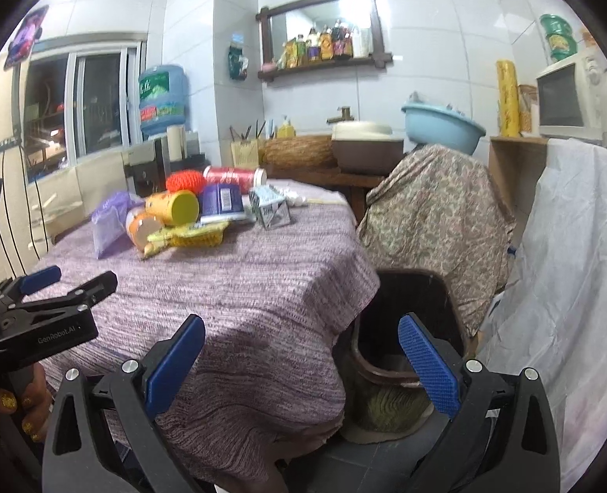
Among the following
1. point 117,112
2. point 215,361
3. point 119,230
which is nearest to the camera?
point 215,361

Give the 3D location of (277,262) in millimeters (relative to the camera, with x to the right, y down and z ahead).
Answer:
(-31, 19, 283)

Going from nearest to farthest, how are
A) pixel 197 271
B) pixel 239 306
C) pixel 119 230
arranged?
pixel 239 306 → pixel 197 271 → pixel 119 230

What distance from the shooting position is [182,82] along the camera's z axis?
0.932 metres

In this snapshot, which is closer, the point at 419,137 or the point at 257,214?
the point at 257,214

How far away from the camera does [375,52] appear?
2.793 ft

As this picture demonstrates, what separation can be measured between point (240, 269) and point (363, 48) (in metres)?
1.186

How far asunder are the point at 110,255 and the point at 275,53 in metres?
1.424

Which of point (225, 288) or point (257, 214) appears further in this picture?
point (257, 214)

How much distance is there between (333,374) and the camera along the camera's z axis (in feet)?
0.865

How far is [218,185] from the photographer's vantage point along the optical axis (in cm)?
34.9

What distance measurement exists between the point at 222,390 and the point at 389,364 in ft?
1.717

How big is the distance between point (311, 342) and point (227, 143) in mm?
1132

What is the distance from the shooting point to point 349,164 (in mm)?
770

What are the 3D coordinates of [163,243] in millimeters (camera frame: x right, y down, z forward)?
(-211, -4, 319)

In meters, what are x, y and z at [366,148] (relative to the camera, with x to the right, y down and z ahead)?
(0.202, -0.311, 0.705)

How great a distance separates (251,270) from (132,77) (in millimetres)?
1544

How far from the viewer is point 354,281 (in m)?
0.319

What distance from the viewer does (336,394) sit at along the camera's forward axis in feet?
0.890

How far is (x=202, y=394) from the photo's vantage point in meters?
0.182

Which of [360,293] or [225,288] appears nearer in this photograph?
[225,288]

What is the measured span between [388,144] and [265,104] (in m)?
0.934

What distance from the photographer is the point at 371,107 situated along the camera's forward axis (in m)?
1.033
